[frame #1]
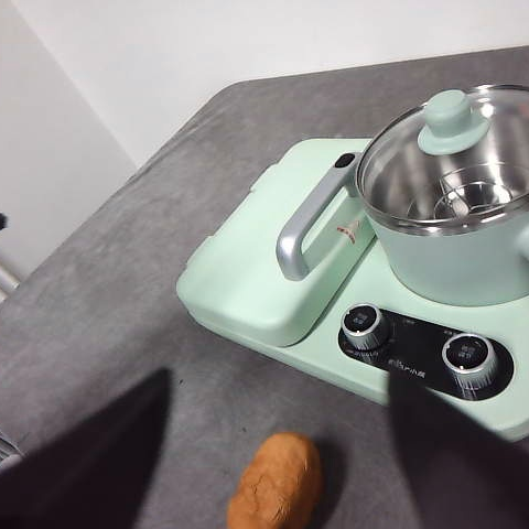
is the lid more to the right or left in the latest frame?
right

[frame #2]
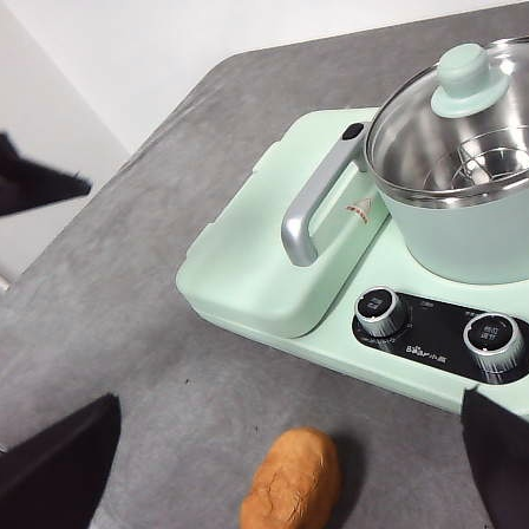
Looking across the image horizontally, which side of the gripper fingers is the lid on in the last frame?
right

